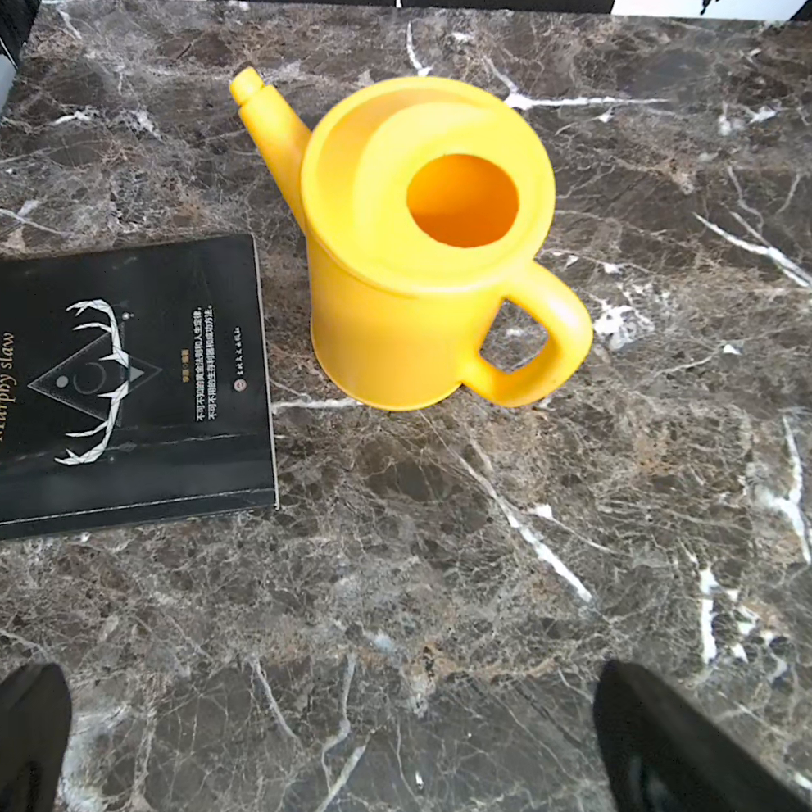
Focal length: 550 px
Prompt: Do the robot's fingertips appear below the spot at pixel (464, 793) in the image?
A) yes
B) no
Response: B) no

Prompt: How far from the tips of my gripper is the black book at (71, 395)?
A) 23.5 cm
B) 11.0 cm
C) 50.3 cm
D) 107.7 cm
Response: A) 23.5 cm

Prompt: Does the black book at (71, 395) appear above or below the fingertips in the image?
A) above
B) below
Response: A) above

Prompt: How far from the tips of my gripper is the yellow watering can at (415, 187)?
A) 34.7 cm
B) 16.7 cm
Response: B) 16.7 cm

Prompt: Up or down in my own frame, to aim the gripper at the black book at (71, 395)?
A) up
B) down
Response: B) down

